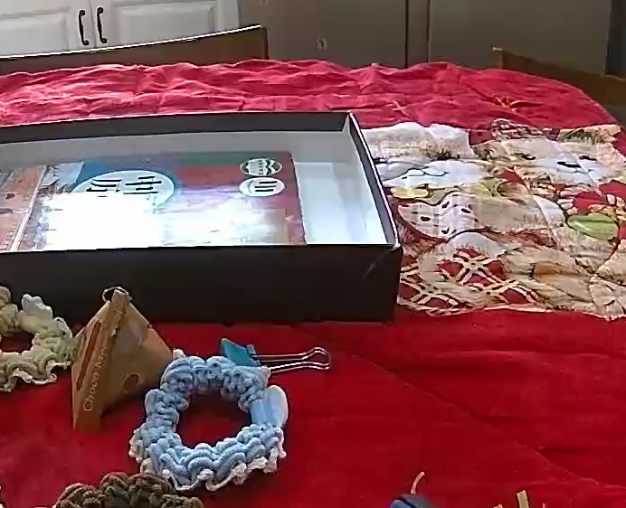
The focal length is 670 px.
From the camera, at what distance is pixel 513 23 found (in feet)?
4.964

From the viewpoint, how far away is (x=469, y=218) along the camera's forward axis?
0.425 metres

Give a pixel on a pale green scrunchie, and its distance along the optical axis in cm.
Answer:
(6, 324), 30.1 cm

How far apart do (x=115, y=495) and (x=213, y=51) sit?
0.805 meters

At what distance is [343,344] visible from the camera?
0.314m

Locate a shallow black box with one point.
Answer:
(90, 298)

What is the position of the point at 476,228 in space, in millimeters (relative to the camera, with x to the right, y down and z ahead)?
(103, -18, 415)

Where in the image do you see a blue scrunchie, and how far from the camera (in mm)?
(210, 428), 259 mm

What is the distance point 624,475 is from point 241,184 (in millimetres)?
309

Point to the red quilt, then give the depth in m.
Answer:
(594, 418), 0.272 m

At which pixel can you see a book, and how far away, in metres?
[151, 202], 0.437 metres

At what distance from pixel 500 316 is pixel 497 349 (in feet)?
0.089

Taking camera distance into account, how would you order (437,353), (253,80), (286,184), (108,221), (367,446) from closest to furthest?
(367,446), (437,353), (108,221), (286,184), (253,80)

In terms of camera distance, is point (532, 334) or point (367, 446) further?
point (532, 334)

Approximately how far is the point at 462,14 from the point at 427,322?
4.458 ft

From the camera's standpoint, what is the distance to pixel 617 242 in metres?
0.420

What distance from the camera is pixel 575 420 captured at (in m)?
0.271

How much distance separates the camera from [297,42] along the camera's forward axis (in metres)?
1.557

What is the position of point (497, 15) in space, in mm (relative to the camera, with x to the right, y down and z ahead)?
(457, -570, 1508)

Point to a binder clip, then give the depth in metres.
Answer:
(287, 360), 0.301 metres

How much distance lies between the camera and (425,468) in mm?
247

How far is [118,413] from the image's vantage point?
267mm

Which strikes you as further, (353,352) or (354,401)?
(353,352)
